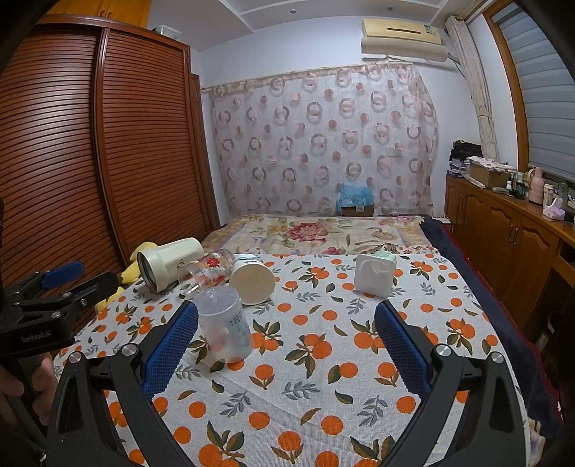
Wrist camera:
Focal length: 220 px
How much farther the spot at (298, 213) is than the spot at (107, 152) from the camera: one hundred sixty-five centimetres.
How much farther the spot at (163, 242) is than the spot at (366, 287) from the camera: seventy-four centimetres.
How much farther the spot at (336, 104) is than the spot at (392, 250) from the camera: eighty-two centimetres.
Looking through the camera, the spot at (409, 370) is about seven centimetres away.
